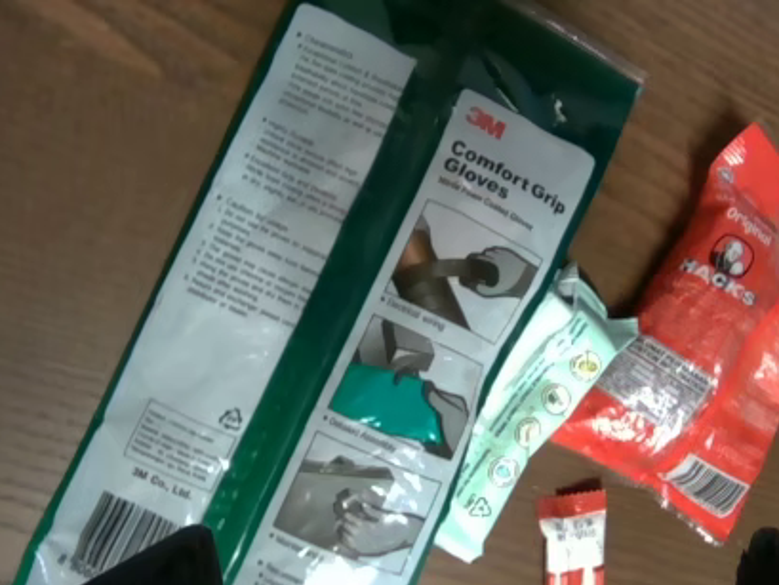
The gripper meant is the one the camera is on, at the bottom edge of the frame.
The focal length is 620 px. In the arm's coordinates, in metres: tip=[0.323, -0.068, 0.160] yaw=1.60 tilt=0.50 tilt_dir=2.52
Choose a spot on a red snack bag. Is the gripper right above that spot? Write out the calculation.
Red snack bag: pixel (751, 305)
Where the gripper would land: (353, 411)
Gap right in the image ≈ 0.165 m
Gap up in the image ≈ 0.039 m
Image right, in the arm's axes = (cos(yaw), sin(yaw)) = (cos(1.60), sin(1.60)) = (-0.029, 1.000)
Image up, in the arm's axes = (-sin(yaw), cos(yaw)) = (-1.000, -0.029)
Move = gap right × image right + gap up × image up = 0.165 × (-0.029, 1.000) + 0.039 × (-1.000, -0.029) = (-0.044, 0.164) m
Goal = tip + move = (0.323, -0.068) + (-0.044, 0.164) = (0.279, 0.096) m
Distance to move = √((-0.044)² + 0.164²) = 0.170 m
Lined up (within 0.02 m)? 0.170 ≥ 0.02, so no
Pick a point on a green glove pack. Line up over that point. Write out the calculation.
Green glove pack: pixel (400, 183)
Where the gripper would land: (353, 411)
Gap right in the image ≈ 0.018 m
Gap up in the image ≈ 0.083 m
Image right, in the arm's axes = (cos(yaw), sin(yaw)) = (cos(1.60), sin(1.60)) = (-0.029, 1.000)
Image up, in the arm's axes = (-sin(yaw), cos(yaw)) = (-1.000, -0.029)
Move = gap right × image right + gap up × image up = 0.018 × (-0.029, 1.000) + 0.083 × (-1.000, -0.029) = (-0.084, 0.016) m
Goal = tip + move = (0.323, -0.068) + (-0.084, 0.016) = (0.239, -0.052) m
Distance to move = √((-0.084)² + 0.016²) = 0.086 m
Lined up to begin with (within 0.02 m)? 0.086 ≥ 0.02, so no
